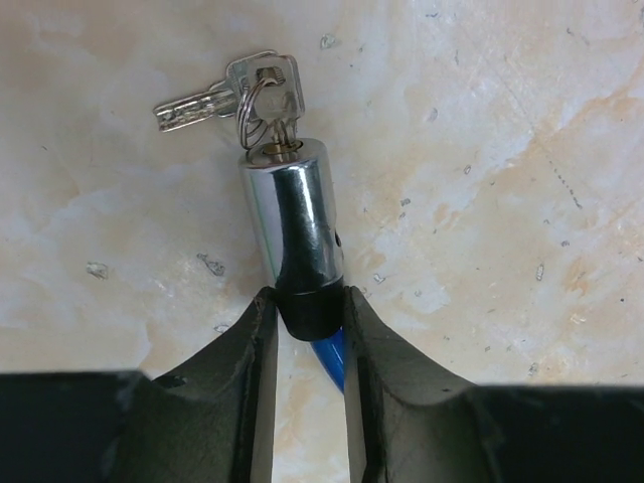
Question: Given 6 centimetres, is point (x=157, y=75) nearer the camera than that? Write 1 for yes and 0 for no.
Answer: 0

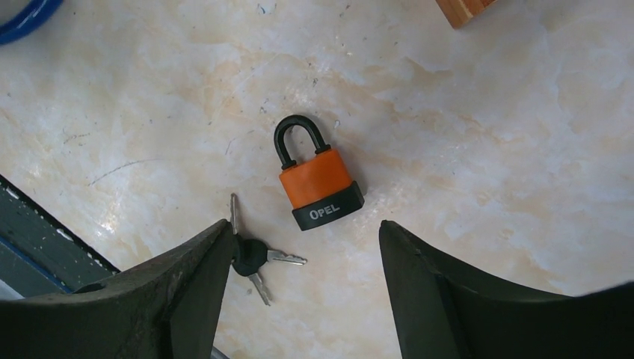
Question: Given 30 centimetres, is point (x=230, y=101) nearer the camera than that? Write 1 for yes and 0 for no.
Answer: 1

